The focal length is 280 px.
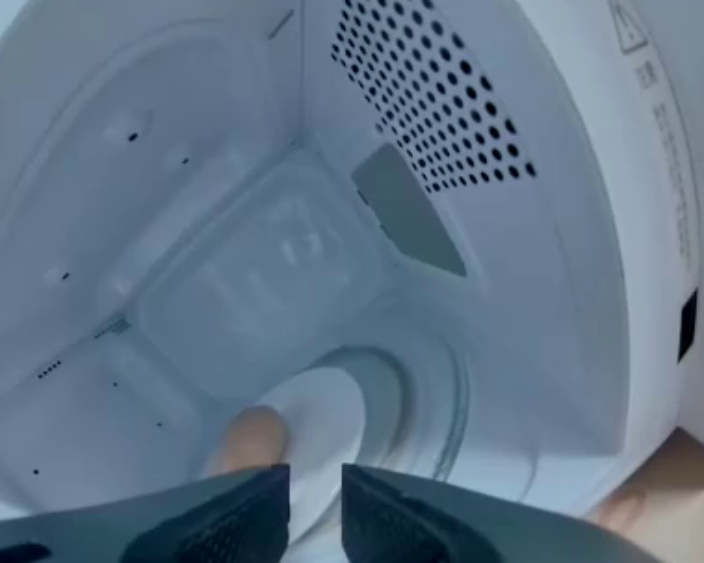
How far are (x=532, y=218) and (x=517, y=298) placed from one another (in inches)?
1.43

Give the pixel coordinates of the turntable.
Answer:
(428, 402)

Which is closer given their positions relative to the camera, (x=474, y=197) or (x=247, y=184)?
(x=474, y=197)

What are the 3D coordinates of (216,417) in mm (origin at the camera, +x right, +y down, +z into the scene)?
(-147, 145, 259)

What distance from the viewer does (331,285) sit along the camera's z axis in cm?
28.1

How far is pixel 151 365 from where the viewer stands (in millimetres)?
253

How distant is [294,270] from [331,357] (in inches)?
3.71

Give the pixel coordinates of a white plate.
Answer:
(325, 420)

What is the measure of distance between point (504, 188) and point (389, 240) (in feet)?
0.490

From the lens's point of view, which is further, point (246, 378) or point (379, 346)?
point (246, 378)

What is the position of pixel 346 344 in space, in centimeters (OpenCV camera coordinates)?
(-0.4, 5.6, 24.7)

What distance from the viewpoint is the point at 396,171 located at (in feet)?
0.412

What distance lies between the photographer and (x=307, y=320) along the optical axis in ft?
0.926

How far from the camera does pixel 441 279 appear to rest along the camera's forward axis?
0.519 ft

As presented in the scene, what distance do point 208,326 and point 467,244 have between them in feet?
0.862

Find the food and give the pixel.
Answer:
[246,439]

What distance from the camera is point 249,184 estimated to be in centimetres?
24.5

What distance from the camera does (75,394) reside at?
15.8cm

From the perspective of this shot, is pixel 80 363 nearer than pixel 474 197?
No

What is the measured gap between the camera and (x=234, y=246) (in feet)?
0.853
